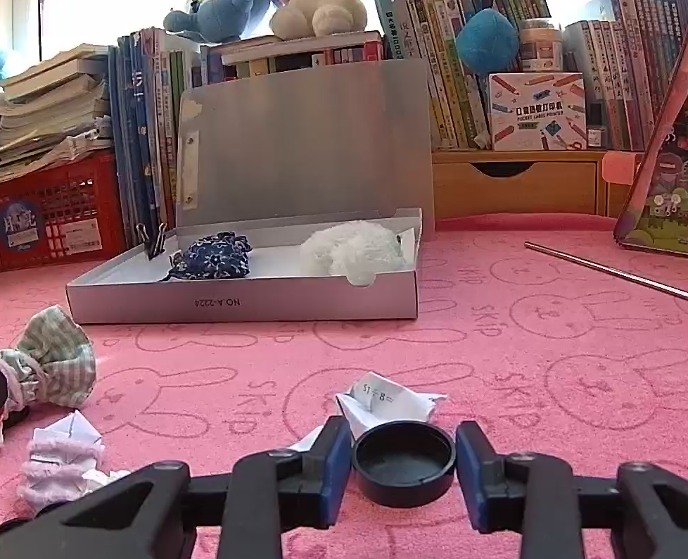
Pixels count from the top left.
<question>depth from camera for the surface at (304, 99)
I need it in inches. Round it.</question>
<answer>24 in</answer>
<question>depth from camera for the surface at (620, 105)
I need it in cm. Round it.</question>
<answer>56 cm</answer>
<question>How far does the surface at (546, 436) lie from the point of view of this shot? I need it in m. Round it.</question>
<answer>0.22 m</answer>
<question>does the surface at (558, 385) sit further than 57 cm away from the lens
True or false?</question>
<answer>false</answer>
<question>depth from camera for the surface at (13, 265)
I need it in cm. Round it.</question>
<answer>69 cm</answer>
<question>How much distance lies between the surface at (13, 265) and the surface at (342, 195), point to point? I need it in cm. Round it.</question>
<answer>52 cm</answer>
